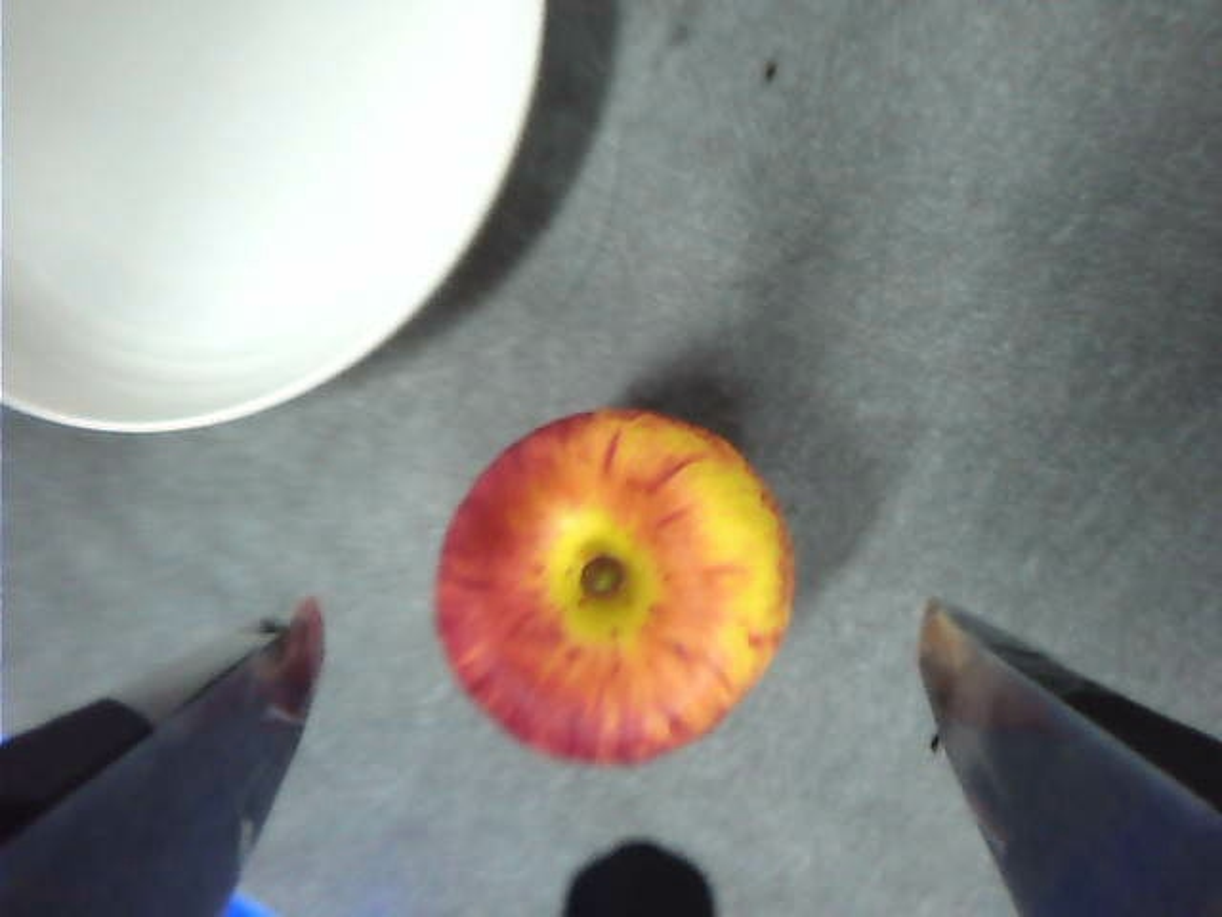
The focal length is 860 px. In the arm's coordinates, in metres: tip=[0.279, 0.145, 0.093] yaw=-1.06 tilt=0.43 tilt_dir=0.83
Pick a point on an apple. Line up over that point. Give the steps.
Apple: pixel (611, 583)
Going straight down, the gripper lands at: (640, 605)
Offset right in the picture ≈ -0.005 m
Offset up in the picture ≈ 0.003 m
Picture right, in the arm's axes = (cos(yaw), sin(yaw)) = (cos(-1.06), sin(-1.06)) = (0.489, -0.872)
Picture up, in the arm's axes = (-sin(yaw), cos(yaw)) = (0.872, 0.489)
Move = offset right * picture right + offset up * picture up = -0.005 * (0.489, -0.872) + 0.003 * (0.872, 0.489) = (0.000, 0.006) m
New position = tip + move = (0.279, 0.145) + (0.000, 0.006) = (0.279, 0.151) m
Length of the move = sqrt(0.000^2 + 0.006^2) = 0.006 m
Lined up already (within 0.02 m)? 0.006 < 0.02, so yes
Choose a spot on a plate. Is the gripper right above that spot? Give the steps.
Plate: pixel (247, 193)
Going straight down, the gripper lands at: (640, 605)
Offset right in the picture ≈ -0.114 m
Offset up in the picture ≈ 0.098 m
Picture right, in the arm's axes = (cos(yaw), sin(yaw)) = (cos(-1.06), sin(-1.06)) = (0.489, -0.872)
Picture up, in the arm's axes = (-sin(yaw), cos(yaw)) = (0.872, 0.489)
Move = offset right * picture right + offset up * picture up = -0.114 * (0.489, -0.872) + 0.098 * (0.872, 0.489) = (0.030, 0.147) m
New position = tip + move = (0.279, 0.145) + (0.030, 0.147) = (0.309, 0.292) m
Length of the move = sqrt(0.030^2 + 0.147^2) = 0.150 m
Lined up (within 0.02 m)? 0.150 >= 0.02, so no
